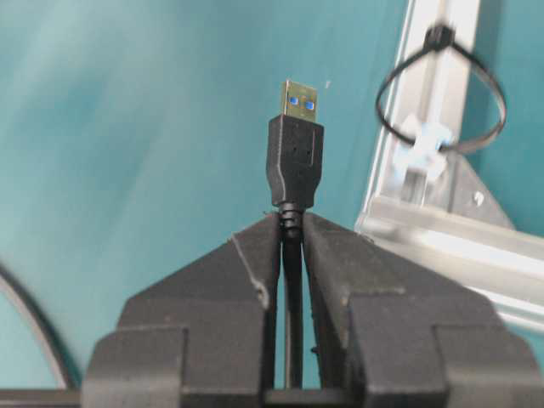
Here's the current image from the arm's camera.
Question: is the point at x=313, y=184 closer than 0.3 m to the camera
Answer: yes

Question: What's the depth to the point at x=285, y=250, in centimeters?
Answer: 15.4 cm

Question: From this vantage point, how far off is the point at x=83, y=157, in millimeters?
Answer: 246 mm

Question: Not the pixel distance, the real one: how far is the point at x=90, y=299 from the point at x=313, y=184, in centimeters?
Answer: 11.4 cm

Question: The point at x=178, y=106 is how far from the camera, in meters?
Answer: 0.259 m

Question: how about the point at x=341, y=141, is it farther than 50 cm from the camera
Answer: no

